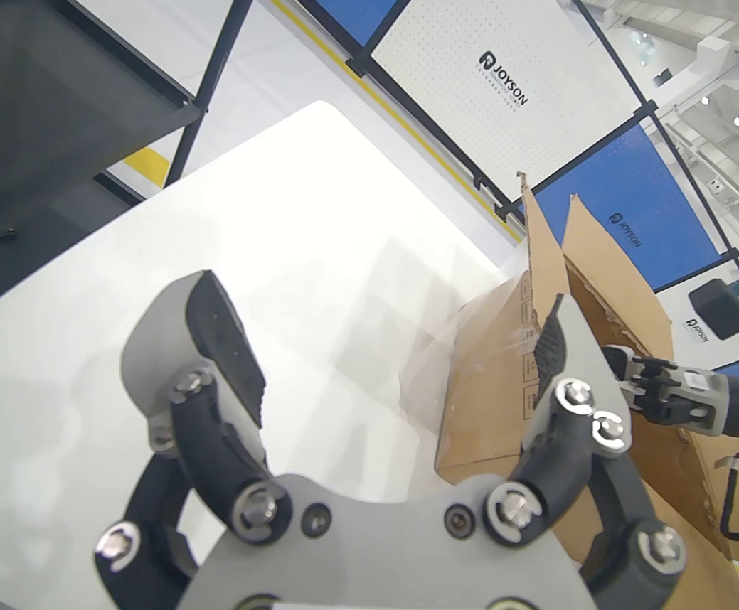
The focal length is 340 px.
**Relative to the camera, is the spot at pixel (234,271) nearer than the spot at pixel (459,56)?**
yep

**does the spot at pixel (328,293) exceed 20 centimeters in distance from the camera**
yep

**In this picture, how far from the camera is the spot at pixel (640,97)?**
179.8 centimeters

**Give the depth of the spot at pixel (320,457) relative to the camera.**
28.3 centimeters

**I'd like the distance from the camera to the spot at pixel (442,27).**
180.1 centimeters

